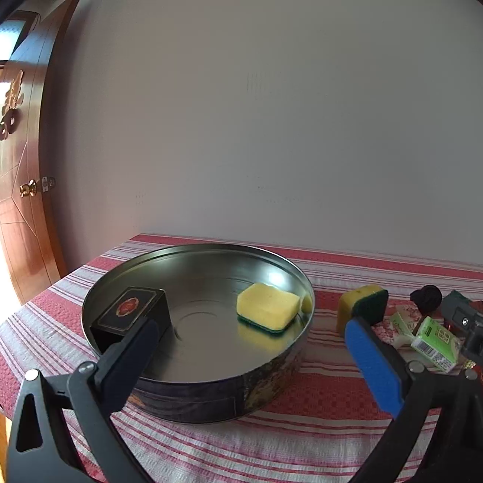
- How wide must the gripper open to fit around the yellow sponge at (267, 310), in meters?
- Best guess: 0.073 meters.
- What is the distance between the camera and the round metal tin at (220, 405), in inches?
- The round metal tin at (220, 405) sits about 5.4 inches away.
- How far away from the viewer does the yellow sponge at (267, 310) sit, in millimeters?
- The yellow sponge at (267, 310) sits about 241 millimeters away.
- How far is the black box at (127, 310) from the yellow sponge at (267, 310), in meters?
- I get 0.148 meters.
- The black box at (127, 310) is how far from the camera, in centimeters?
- That's 20.3 centimeters.
